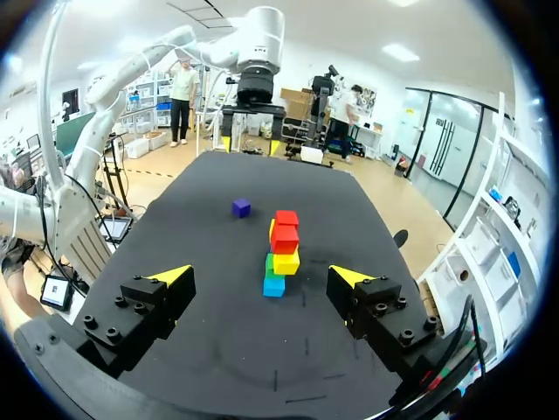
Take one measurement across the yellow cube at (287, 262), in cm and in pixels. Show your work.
Actual size ≈ 3.5 cm
Edges: (273, 265), (299, 260)
Size in pixels = √((299 − 273)² + (265 − 260)²) = 26 px
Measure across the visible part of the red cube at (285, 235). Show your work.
Actual size ≈ 3.9 cm
Edges: (285, 225), (285, 254)
Size in pixels = 254 − 225 = 29 px
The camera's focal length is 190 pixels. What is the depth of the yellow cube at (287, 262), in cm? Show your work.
Depth = focal length × actual size ÷ size in pixels = 190 × 3.5 ÷ 26 = 25.6 cm
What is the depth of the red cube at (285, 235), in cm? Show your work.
Depth = focal length × actual size ÷ size in pixels = 190 × 3.9 ÷ 29 = 25.6 cm
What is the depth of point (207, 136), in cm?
345.8
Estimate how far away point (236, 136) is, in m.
2.81
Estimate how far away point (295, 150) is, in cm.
311.7
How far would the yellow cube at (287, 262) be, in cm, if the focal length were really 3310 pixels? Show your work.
Depth = focal length × actual size ÷ size in pixels = 3310 × 3.5 ÷ 26 = 445.6 cm
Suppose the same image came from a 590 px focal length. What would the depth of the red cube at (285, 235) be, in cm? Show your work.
Depth = focal length × actual size ÷ size in pixels = 590 × 3.9 ÷ 29 = 79.3 cm
